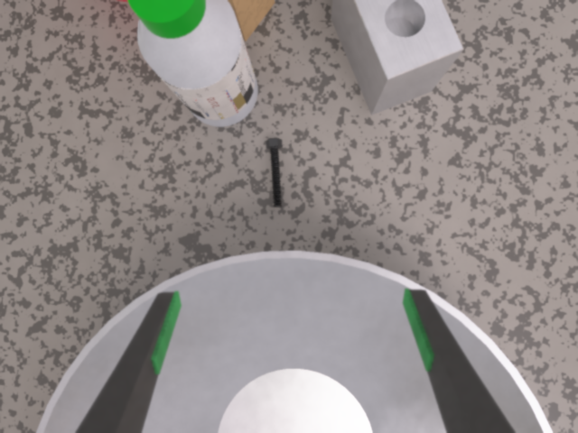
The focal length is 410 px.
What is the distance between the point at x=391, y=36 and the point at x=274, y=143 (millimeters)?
93 mm.
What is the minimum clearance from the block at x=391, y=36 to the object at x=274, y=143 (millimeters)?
61 mm.
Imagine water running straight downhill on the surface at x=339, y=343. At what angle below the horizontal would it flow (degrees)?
43 degrees.
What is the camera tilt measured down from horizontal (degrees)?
85 degrees.
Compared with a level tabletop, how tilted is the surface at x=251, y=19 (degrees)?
90 degrees.
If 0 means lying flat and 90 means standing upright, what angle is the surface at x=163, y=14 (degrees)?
0 degrees.
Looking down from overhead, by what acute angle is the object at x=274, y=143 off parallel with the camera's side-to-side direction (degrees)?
87 degrees.
